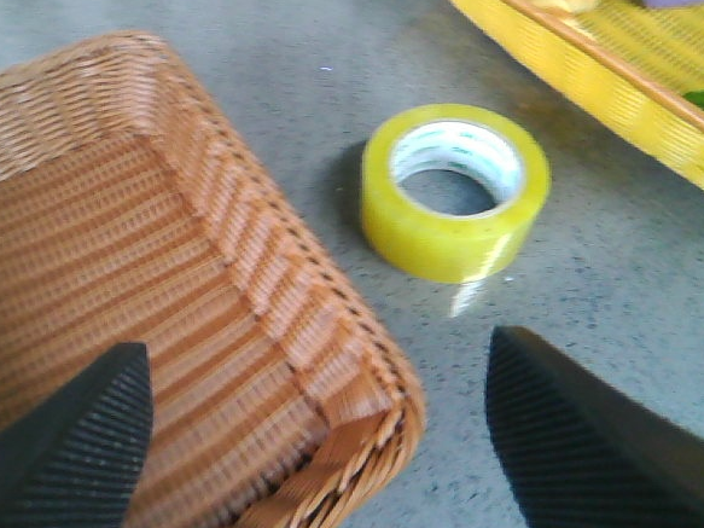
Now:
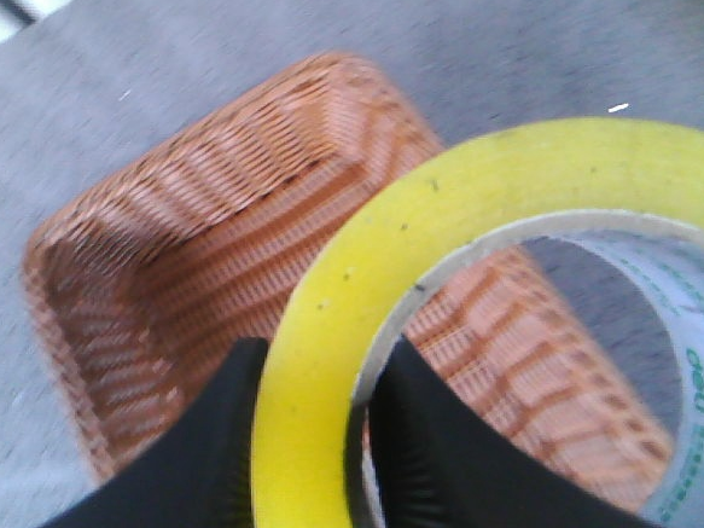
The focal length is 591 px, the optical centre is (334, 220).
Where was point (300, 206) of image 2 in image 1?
[89, 168]
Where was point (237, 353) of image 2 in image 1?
on the gripper
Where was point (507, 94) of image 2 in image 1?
[289, 100]
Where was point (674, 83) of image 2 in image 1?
[417, 98]
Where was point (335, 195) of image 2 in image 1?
[124, 160]
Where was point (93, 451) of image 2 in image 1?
out of view
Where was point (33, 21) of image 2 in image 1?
out of view
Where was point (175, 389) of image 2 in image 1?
out of view
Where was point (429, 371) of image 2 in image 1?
on the gripper
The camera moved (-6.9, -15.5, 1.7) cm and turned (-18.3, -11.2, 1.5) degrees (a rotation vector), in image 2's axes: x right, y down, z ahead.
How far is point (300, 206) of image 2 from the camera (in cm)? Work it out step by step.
Same point in image 1: (89, 168)
Lens distortion: small
Without the rotation = (89, 168) rotated by (18.3, 11.2, -1.5) degrees = (199, -20)
Shift in y = -20 - 206 = -226 px
Pixels from centre = -20 - 220 = -240 px
Depth = (focal length * move down - pixels from centre * move ahead) / shift = (591 * (-15.5) - (-240) * 1.7) / (-226) = (-9160.5 - (-408)) / (-226) = -8752.5 / (-226) = 38.7 cm
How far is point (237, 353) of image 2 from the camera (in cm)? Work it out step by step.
Same point in image 1: it moves with the camera, so can't triangulate
Depth ~ 10.1 cm
